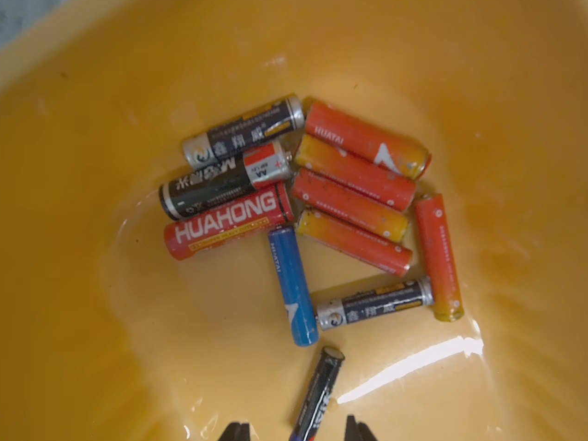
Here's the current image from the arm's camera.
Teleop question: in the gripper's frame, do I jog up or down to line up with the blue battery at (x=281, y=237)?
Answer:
Up.
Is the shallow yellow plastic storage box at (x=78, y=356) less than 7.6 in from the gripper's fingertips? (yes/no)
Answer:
Yes.
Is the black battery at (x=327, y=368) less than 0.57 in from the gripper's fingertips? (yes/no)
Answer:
No.
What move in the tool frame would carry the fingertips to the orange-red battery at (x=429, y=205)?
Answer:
Right by 1.7 in, up by 2.1 in, forward by 1.5 in.
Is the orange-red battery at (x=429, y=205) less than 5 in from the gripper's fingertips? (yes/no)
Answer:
Yes.
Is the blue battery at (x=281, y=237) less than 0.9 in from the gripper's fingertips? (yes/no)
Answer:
No.
